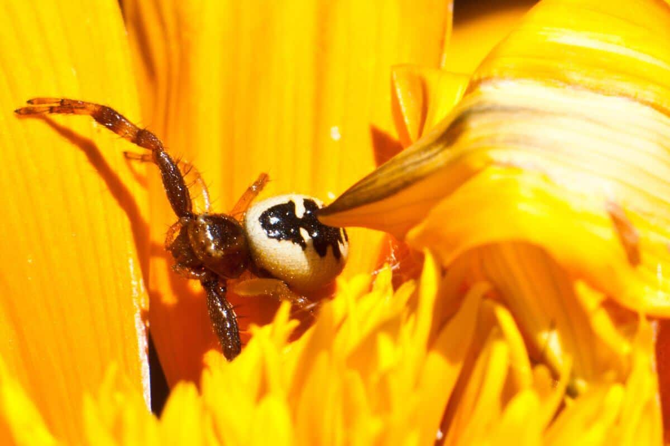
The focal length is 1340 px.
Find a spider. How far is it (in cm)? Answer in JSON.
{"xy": [229, 237], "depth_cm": 5.0}
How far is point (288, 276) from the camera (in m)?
0.05
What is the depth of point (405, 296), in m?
0.04
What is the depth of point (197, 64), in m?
0.05
